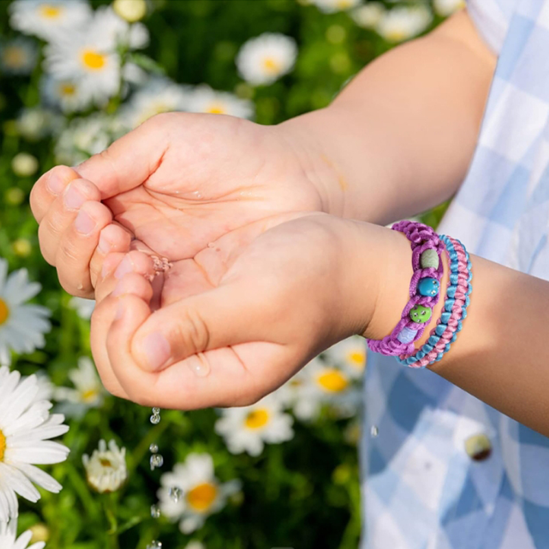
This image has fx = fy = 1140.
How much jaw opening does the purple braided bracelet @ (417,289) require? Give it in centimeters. 1.1 cm
